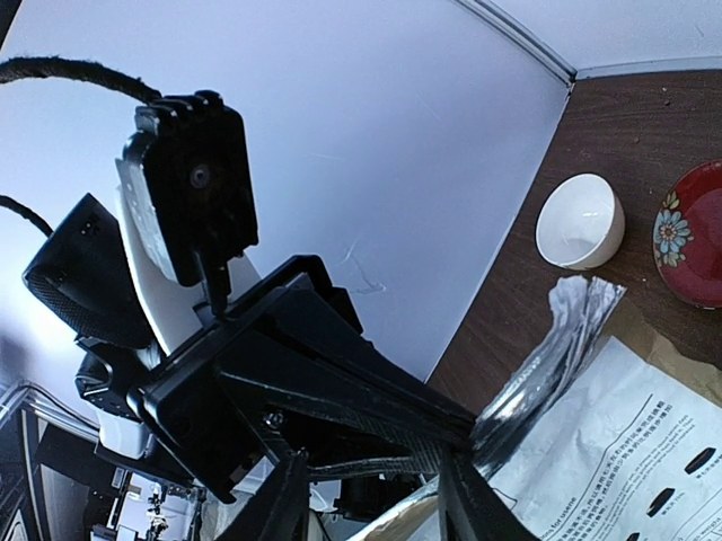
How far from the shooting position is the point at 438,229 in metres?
0.630

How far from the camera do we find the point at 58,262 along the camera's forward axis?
136mm

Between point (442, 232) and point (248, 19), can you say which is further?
point (442, 232)

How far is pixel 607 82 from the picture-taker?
0.471m

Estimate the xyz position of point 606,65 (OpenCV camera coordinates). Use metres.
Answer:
(0.396, -0.334, 0.486)

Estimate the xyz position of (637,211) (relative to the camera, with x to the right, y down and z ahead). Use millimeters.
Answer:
(322, -67, 373)

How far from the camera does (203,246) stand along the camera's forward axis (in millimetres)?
108

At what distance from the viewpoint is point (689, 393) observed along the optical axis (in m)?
0.102

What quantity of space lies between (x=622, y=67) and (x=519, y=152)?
9.44 inches

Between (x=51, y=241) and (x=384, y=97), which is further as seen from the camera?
(x=384, y=97)

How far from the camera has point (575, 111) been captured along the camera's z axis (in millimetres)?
528

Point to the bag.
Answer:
[553, 351]

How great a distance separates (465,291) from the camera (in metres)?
0.671

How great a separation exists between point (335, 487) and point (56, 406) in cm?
56.0

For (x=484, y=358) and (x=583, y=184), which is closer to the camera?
(x=583, y=184)

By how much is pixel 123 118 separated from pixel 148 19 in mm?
165

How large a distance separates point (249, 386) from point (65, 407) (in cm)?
73.4

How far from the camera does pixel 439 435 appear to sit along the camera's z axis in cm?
9.4
